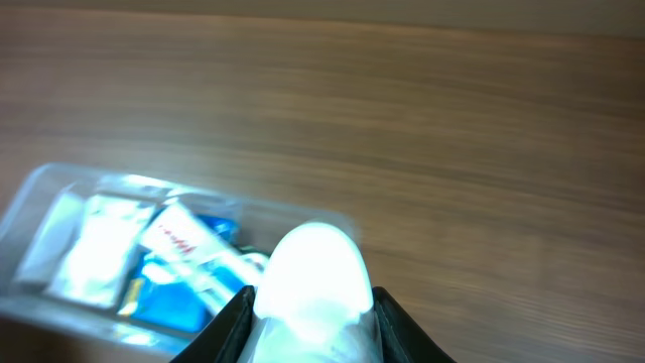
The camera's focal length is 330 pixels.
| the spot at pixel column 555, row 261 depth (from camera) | 328 mm |
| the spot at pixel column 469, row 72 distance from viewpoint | 431 mm |
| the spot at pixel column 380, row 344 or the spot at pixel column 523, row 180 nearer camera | the spot at pixel column 380, row 344 |
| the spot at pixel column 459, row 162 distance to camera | 381 mm |
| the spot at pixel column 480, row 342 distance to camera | 306 mm |
